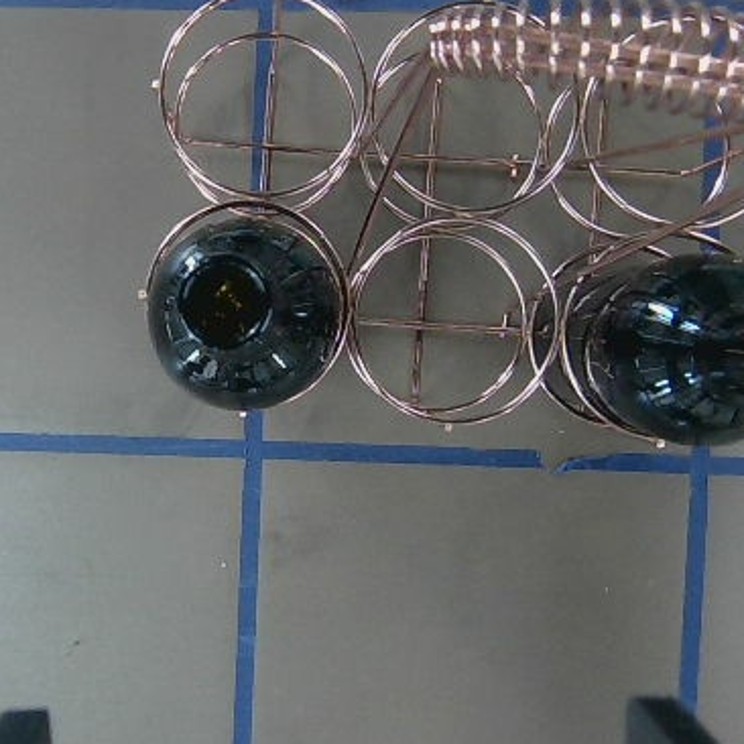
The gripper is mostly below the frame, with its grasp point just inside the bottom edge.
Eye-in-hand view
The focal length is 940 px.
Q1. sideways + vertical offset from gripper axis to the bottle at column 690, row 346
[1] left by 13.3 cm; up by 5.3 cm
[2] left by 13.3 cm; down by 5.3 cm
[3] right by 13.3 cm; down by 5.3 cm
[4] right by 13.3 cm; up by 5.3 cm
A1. [4] right by 13.3 cm; up by 5.3 cm

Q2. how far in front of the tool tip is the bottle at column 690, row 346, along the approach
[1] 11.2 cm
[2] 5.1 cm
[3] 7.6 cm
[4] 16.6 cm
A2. [4] 16.6 cm

